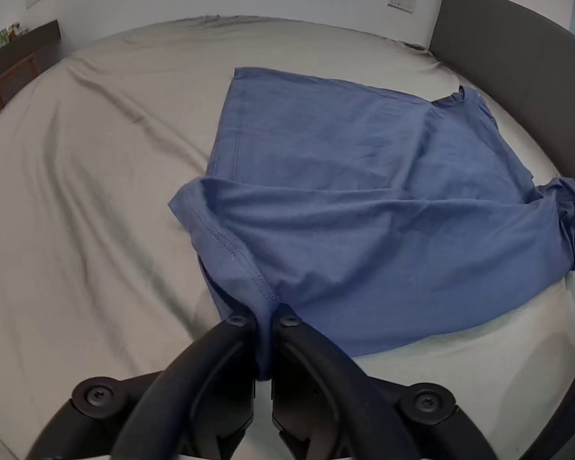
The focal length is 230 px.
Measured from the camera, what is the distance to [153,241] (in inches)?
5.93

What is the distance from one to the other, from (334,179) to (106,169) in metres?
0.229

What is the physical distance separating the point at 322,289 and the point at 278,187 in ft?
0.294

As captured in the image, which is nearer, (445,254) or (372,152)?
(445,254)

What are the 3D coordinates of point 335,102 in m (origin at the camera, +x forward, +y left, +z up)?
(0.285, -0.071, 0.177)

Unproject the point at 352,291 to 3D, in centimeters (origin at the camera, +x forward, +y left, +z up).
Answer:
(15.8, -4.6, -4.4)

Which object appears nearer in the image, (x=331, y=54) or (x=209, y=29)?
(x=331, y=54)

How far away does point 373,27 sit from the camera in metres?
0.876

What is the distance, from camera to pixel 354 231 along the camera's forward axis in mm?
179

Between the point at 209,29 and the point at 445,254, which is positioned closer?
the point at 445,254

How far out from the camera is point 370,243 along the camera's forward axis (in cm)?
17.3

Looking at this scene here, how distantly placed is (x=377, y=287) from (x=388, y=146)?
0.566 ft

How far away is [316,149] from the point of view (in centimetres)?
22.4

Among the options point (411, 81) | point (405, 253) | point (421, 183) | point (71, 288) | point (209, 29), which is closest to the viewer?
point (71, 288)

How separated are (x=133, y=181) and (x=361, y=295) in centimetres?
21.6

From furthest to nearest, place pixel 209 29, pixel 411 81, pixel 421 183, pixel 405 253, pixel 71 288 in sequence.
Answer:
pixel 209 29 > pixel 411 81 > pixel 421 183 > pixel 405 253 > pixel 71 288

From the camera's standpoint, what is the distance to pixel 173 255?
0.148 meters

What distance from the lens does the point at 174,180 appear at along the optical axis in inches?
7.15

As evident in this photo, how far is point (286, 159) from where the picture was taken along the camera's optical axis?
0.683 ft

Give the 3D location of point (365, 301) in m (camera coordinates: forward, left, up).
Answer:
(0.156, -0.056, -0.052)

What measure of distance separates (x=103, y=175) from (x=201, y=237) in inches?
5.56

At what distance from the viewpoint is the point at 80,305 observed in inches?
4.53

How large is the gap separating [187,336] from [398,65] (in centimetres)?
79.8
